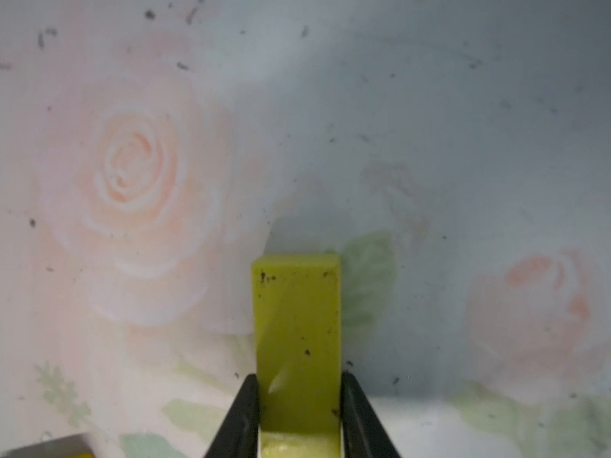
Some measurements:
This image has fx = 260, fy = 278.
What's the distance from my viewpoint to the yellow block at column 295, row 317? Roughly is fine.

about 8cm

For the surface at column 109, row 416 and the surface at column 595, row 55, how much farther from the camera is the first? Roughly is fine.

about 4cm

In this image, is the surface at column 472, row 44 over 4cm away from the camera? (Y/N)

Y

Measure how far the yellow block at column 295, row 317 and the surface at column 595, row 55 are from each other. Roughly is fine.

about 11cm

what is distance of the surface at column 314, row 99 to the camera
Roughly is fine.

about 9cm

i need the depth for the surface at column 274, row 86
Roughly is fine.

about 9cm

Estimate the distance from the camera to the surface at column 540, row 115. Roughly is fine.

about 8cm

